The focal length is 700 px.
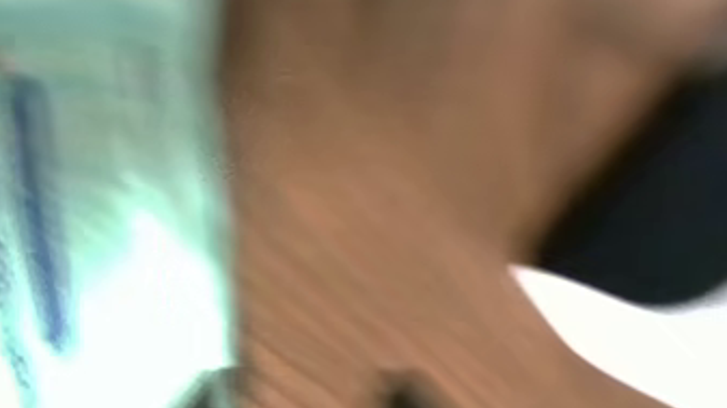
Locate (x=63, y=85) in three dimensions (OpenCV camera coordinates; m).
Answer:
(-0.040, -0.016, 0.089)

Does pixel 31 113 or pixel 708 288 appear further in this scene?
pixel 708 288

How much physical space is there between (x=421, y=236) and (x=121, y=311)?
0.096m

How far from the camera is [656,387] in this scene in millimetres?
241

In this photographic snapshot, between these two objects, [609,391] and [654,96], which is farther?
[609,391]

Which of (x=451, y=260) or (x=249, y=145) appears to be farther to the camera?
(x=451, y=260)

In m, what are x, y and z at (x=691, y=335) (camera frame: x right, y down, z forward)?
(0.081, 0.032, 0.185)

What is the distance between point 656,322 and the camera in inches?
7.46

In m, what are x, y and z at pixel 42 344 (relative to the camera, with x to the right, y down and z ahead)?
(-0.049, 0.021, 0.103)

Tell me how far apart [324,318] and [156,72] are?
0.097 metres

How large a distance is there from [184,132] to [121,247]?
0.020 m

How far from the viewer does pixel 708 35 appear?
0.239 meters

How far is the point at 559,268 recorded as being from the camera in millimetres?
211

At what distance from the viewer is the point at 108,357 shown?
0.376ft

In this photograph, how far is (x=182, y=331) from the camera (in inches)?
4.92

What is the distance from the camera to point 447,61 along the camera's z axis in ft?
0.548

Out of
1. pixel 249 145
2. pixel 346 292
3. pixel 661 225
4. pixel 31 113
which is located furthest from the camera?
pixel 661 225

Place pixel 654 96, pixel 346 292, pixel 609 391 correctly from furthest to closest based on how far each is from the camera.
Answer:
pixel 609 391
pixel 654 96
pixel 346 292

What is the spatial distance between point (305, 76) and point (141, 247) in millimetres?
53

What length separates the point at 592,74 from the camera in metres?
0.206

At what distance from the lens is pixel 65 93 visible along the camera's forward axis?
8.9 cm

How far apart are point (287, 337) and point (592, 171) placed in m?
0.111

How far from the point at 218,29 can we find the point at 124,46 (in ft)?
0.112
